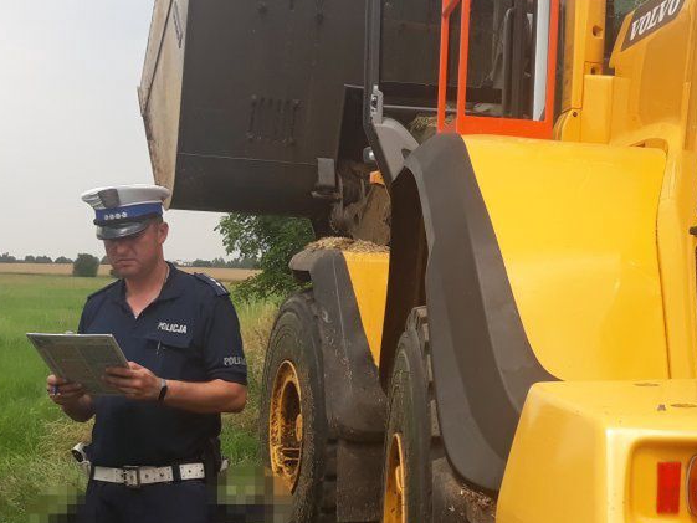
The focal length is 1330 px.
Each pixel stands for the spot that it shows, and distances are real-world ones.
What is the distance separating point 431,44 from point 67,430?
4.86m

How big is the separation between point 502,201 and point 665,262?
46cm

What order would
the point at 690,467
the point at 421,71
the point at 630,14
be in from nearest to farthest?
the point at 690,467, the point at 630,14, the point at 421,71

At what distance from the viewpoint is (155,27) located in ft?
29.3

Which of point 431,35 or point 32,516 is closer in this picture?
point 32,516

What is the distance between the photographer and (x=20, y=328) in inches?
853

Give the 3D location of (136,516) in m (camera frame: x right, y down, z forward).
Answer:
(-0.58, 0.70, 3.69)

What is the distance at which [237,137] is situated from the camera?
25.0ft

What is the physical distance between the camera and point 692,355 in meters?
3.19

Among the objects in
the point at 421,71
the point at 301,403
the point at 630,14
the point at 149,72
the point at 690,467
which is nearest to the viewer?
the point at 690,467

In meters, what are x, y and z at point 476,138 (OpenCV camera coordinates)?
(0.37, -0.35, 3.80)

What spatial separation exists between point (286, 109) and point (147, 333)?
12.7 feet

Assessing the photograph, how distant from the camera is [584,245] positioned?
11.1 feet

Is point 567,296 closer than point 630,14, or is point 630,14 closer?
point 567,296

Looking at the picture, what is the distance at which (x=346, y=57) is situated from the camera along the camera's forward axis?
24.7 ft

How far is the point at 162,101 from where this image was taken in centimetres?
844

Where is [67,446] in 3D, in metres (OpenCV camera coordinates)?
(-1.93, 1.28, 9.38)

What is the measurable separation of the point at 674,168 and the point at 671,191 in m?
0.07

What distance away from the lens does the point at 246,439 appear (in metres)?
7.90

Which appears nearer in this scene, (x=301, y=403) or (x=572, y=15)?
(x=572, y=15)

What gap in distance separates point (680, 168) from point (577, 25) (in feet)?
3.97

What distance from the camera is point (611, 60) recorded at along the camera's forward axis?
438cm

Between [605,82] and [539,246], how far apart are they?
110 cm
